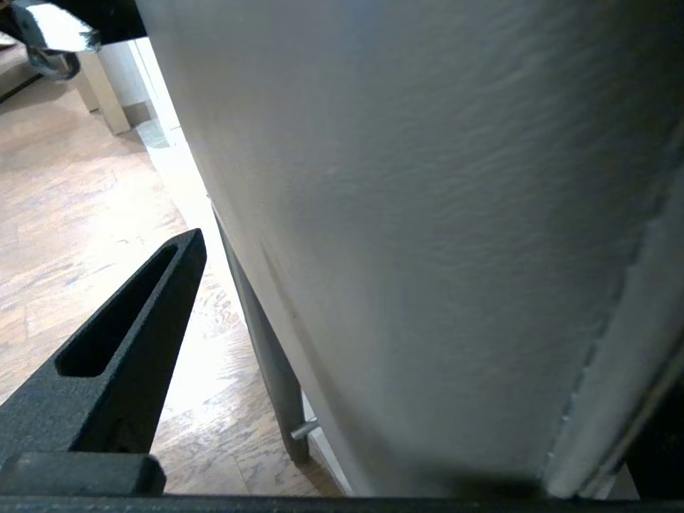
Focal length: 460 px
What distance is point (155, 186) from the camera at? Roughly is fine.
138 cm
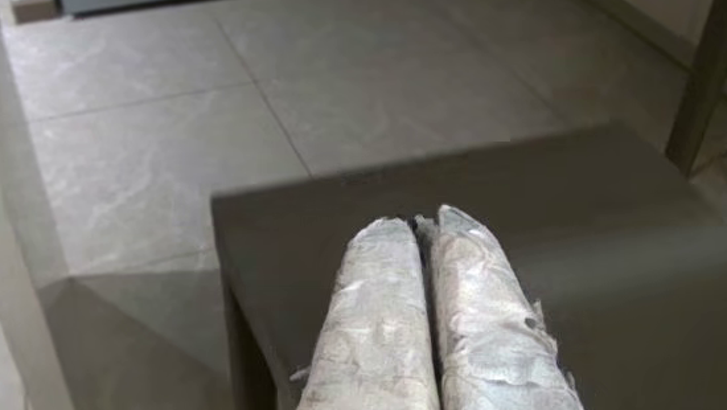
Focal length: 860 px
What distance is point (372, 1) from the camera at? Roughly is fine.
244 cm
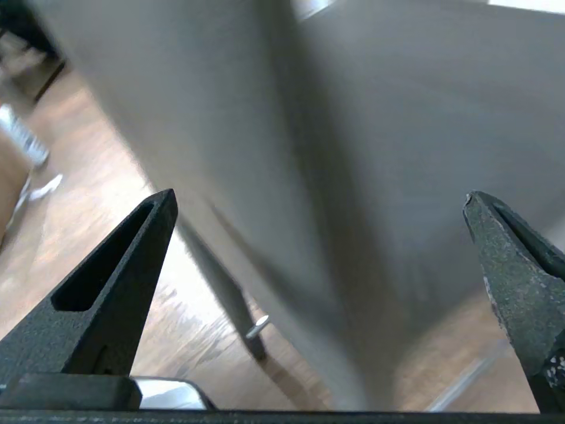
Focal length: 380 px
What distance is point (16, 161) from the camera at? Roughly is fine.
159 cm
